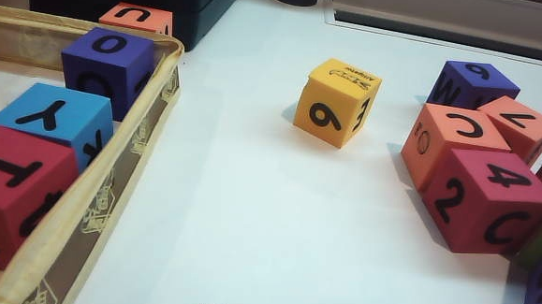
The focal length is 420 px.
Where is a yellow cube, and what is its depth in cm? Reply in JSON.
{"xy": [340, 92], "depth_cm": 33.6}
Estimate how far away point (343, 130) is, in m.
0.351
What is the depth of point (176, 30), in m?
0.431
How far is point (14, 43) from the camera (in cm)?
37.1
